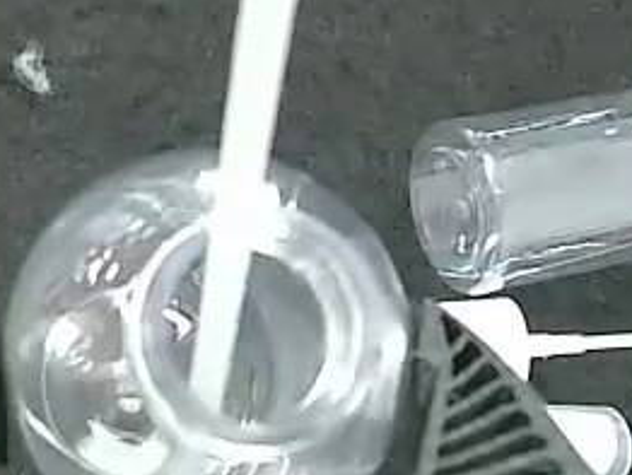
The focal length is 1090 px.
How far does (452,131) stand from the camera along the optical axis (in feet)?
0.92

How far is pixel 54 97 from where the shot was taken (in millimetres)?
269

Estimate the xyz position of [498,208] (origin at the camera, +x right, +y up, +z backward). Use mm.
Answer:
(42, 7, -265)

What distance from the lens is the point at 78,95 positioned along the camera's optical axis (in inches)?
10.67

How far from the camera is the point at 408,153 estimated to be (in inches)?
11.33

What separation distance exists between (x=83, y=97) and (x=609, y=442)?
0.491 feet

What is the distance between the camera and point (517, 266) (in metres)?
0.27

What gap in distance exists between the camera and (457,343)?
0.13 m

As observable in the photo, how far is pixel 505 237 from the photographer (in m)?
0.26

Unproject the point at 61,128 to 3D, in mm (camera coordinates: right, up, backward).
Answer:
(-63, 27, -267)

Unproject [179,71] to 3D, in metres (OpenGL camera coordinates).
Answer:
(-0.035, 0.043, -0.280)

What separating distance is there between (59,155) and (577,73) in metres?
0.14

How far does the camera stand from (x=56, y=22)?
0.908 ft

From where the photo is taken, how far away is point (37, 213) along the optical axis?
0.26m
